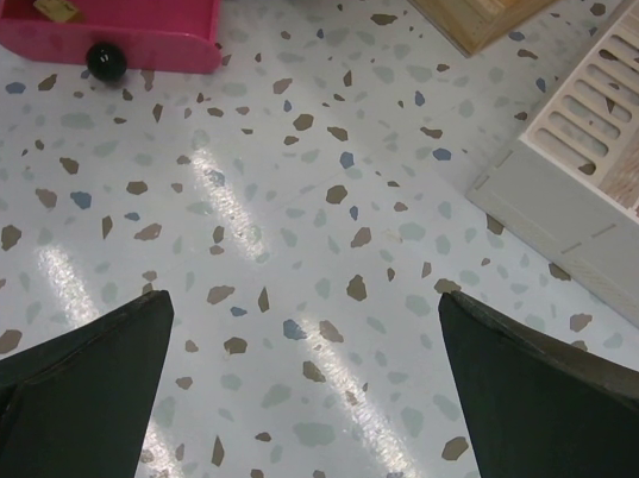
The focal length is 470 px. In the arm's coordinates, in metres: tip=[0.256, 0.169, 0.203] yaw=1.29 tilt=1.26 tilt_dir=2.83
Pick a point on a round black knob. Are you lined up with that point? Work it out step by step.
Round black knob: at (105, 60)
Going straight down, the gripper lands at: (288, 373)
Error right in the image: about -0.146 m
Error up in the image: about 0.229 m
Image right, in the arm's axes = (cos(yaw), sin(yaw)) = (cos(1.29), sin(1.29)) = (0.277, 0.961)
Image up, in the arm's axes = (-sin(yaw), cos(yaw)) = (-0.961, 0.277)
Move = error right * image right + error up * image up = -0.146 * (0.277, 0.961) + 0.229 * (-0.961, 0.277) = (-0.261, -0.077) m
Target = tip + move = (0.256, 0.169) + (-0.261, -0.077) = (-0.005, 0.092) m
Length of the move = sqrt((-0.261)^2 + (-0.077)^2) = 0.272 m
Lined up (within 0.02 m)? 0.272 >= 0.02, so no
